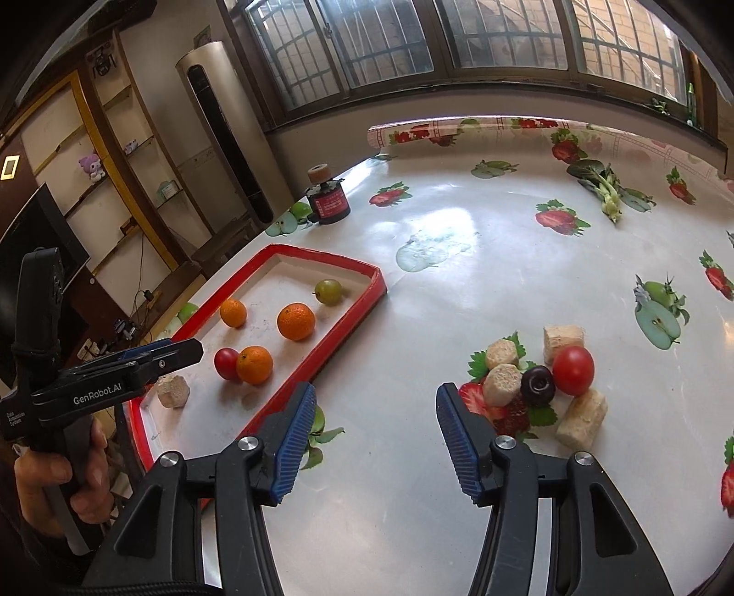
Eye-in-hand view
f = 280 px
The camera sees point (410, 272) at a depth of 29.4 cm.
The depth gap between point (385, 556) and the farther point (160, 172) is 124.1 cm.
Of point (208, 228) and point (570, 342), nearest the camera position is point (570, 342).
